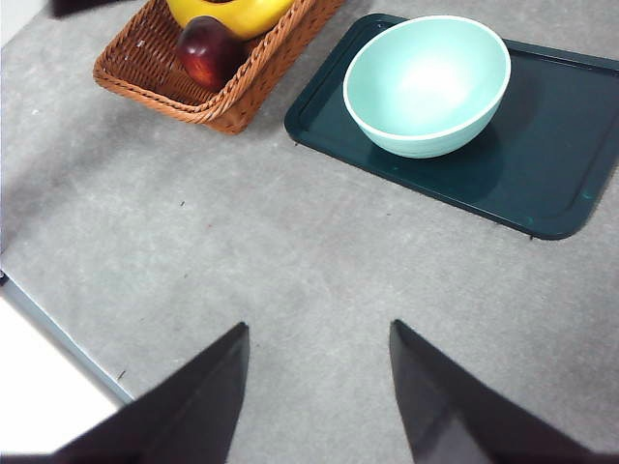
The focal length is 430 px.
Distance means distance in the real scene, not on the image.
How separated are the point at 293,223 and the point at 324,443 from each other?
168 mm

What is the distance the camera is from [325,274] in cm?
33.9

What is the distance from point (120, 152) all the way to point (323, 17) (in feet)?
0.85

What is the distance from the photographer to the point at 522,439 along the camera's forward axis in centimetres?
6.9

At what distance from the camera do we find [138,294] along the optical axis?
0.38 metres

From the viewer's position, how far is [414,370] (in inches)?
3.80

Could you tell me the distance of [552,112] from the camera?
0.34 m

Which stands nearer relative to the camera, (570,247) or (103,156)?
(570,247)

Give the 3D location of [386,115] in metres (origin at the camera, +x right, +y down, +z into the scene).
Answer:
(0.059, -0.098, 0.371)

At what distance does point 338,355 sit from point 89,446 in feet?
0.82

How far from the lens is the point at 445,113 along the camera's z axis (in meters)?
0.37

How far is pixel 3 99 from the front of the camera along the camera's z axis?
595mm

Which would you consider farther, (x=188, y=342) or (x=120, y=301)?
(x=120, y=301)

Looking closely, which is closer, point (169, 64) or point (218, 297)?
point (218, 297)

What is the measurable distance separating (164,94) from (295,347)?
0.33 metres

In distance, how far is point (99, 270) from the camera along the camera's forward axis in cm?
40.9

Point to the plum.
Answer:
[208, 53]

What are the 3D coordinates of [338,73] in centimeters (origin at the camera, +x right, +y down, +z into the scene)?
(2.0, -15.4, 42.8)

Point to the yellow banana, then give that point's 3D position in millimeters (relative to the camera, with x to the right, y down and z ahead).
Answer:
(233, 14), at (-85, -219, 444)
